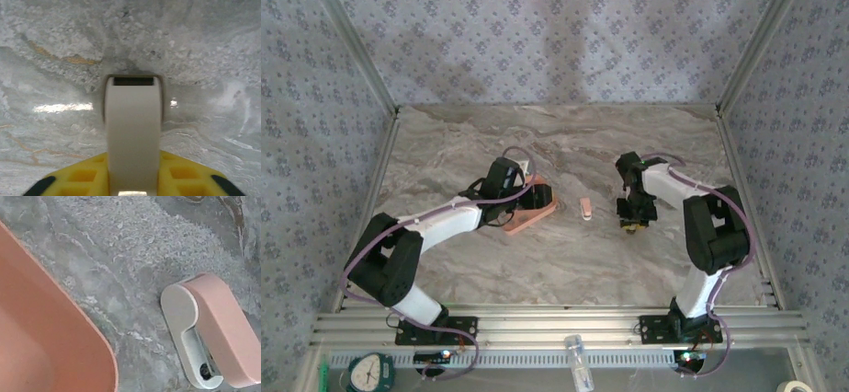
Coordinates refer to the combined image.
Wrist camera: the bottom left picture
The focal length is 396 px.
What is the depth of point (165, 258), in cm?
24.0
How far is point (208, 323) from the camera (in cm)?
20.9
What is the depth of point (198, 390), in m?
0.233
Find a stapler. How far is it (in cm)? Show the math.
Location: (215, 333)
Opposite edges: (193, 278), (234, 387)
Size in the image = sqrt((234 - 193)**2 + (387 - 278)**2) = 116 px
Physical size ~ 6.3 cm
Distance from the camera = focal length * physical size / size in the image = 396 * 6.3 / 116 = 21.5 cm
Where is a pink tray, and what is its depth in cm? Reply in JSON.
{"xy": [89, 388], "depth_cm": 16.5}
